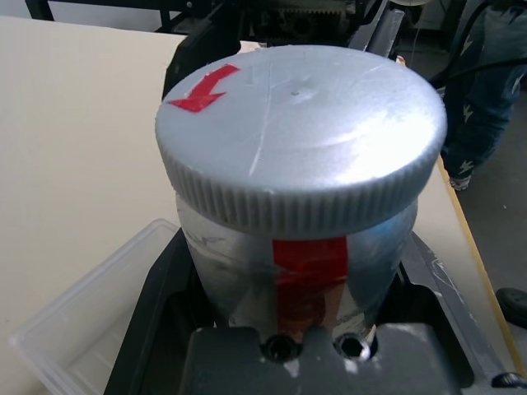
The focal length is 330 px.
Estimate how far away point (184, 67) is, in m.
0.17
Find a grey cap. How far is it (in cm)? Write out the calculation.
Pixel: (319, 141)
Edges: (158, 142), (442, 142)
Size in pixels = 442 − 158 = 284 px
True size ≈ 5.3 cm
Depth = focal length × true size / size in pixels = 330 × 5.3 / 284 = 6.2 cm
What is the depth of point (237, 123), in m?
0.06
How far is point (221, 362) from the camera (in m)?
0.06
